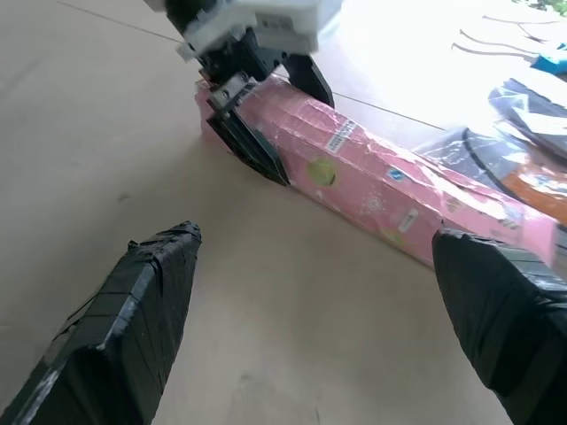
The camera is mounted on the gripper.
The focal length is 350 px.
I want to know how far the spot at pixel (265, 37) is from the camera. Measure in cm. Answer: 21.3cm, roughly.
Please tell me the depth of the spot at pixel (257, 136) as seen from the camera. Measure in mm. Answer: The depth is 260mm.
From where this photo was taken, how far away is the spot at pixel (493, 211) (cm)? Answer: Estimated at 22.1cm.
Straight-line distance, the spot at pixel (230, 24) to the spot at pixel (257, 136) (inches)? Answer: I'd say 3.1in.
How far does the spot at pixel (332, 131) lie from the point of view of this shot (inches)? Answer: Approximately 9.9in.
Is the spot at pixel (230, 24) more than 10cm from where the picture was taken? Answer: yep
